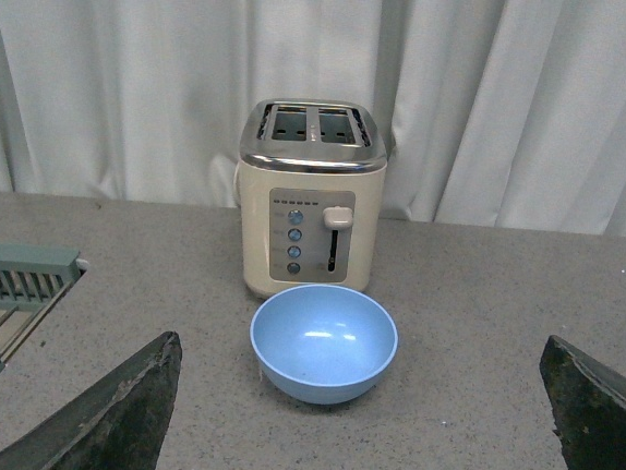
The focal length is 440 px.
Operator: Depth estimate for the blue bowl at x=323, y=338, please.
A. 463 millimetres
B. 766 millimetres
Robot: A. 463 millimetres
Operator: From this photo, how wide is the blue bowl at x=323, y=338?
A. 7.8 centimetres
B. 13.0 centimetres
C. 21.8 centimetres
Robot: B. 13.0 centimetres
